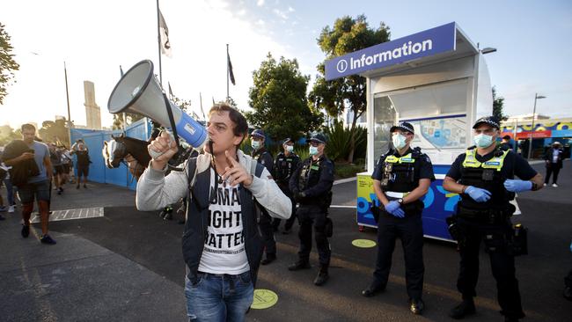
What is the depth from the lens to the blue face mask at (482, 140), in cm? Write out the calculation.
Edges: (474, 141), (493, 141)
Physical size parallel to the image plane ≈ 20.0 cm
Size in the image = 493 − 474 = 19 px
Focal length ≈ 270 px
Distance = focal length × physical size ÷ size in the image = 270 × 20.0 ÷ 19 = 284.2 cm
